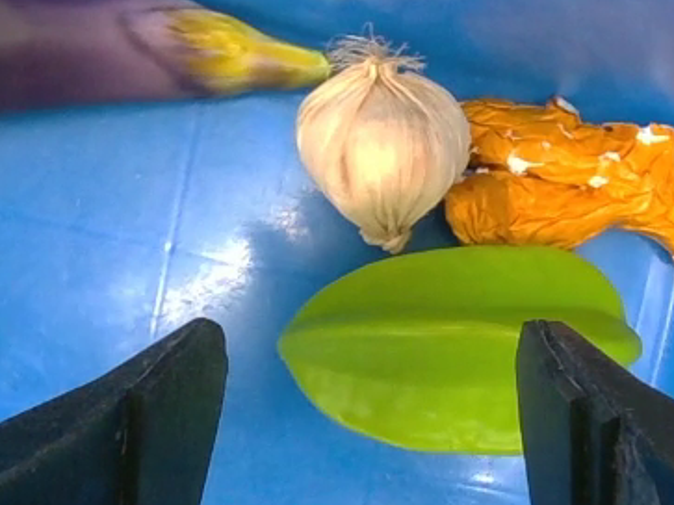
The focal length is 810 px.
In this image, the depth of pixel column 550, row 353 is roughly 0.118 m.
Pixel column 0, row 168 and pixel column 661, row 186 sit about 0.197 m from each other.
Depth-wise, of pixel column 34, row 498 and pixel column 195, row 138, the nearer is pixel column 34, row 498.
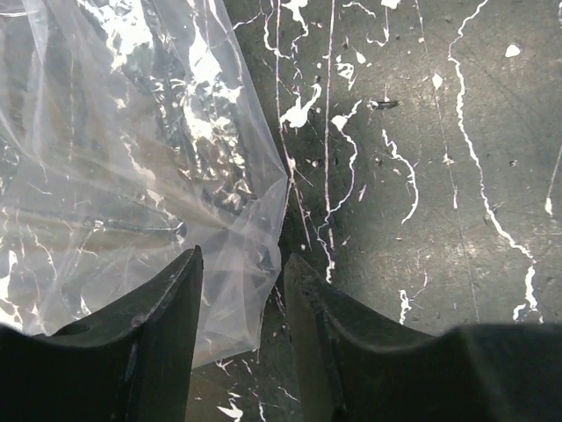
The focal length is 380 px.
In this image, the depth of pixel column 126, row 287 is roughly 0.193 m.
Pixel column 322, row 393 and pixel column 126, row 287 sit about 0.141 m from each other.
